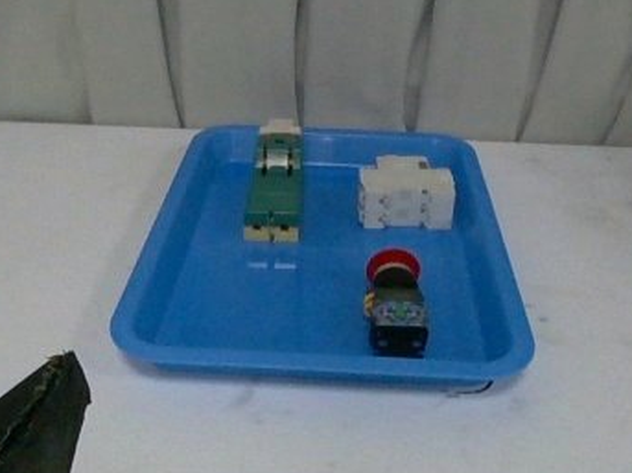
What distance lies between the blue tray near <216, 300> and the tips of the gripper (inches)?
It's 17.1 inches.

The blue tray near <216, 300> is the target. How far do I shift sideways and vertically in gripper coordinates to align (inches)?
The gripper should go 2.8 inches to the left and 9.9 inches down.

